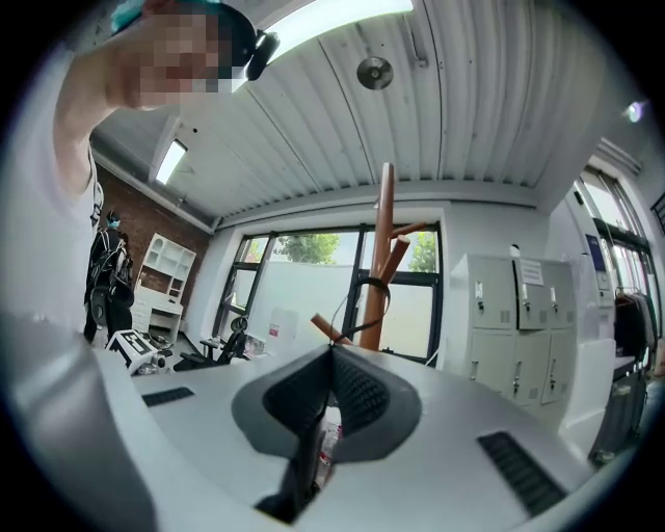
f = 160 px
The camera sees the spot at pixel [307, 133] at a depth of 4 feet.
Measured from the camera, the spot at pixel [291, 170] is 6 feet away.
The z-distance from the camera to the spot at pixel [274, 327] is 4 feet.
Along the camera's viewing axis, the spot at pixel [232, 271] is 10 feet out.
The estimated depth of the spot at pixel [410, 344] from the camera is 5 feet.
